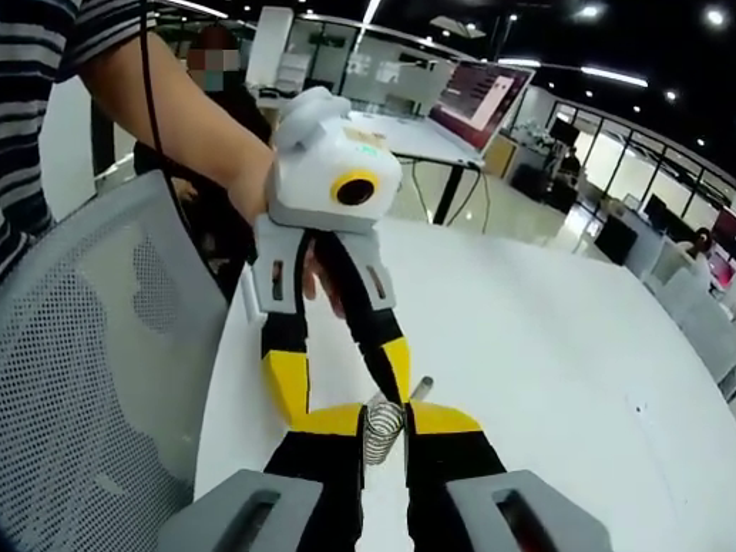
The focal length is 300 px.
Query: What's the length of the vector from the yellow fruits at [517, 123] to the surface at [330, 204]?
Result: Not in frame.
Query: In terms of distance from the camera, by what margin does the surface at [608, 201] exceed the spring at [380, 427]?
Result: Approximately 3.89 meters.
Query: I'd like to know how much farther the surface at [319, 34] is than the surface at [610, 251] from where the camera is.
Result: Approximately 0.89 meters.
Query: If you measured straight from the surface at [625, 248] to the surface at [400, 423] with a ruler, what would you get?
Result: Approximately 4.80 meters.
